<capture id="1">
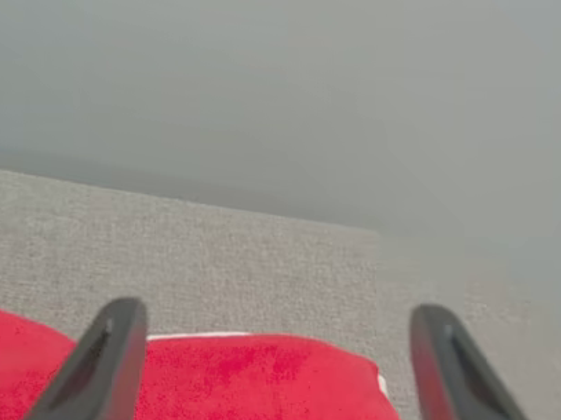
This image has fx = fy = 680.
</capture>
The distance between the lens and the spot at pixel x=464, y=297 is three hundred seventy millimetres.
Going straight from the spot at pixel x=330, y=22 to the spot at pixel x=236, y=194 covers two hundred millimetres.
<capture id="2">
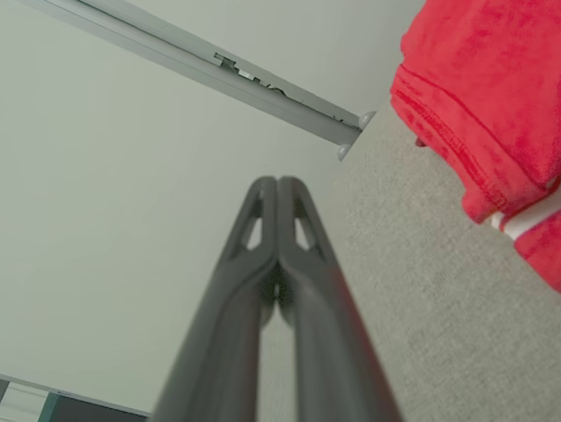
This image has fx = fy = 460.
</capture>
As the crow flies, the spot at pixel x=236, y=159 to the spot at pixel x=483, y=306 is six hundred forty millimetres.
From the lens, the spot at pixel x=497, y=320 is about two hundred six millimetres away.
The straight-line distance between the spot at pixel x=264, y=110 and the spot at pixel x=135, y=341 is seven hundred seventeen millimetres.
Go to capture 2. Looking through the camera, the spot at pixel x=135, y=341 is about one thousand one hundred sixty-two millimetres away.
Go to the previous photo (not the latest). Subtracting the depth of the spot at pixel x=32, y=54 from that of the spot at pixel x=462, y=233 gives one hundred fifty-eight millimetres.
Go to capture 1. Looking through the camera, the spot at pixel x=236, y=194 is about six hundred eighty-seven millimetres away.
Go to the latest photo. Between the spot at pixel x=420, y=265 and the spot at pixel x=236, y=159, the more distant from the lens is the spot at pixel x=236, y=159.
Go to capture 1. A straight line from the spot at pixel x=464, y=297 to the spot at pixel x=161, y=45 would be three hundred thirty-eight millimetres long.
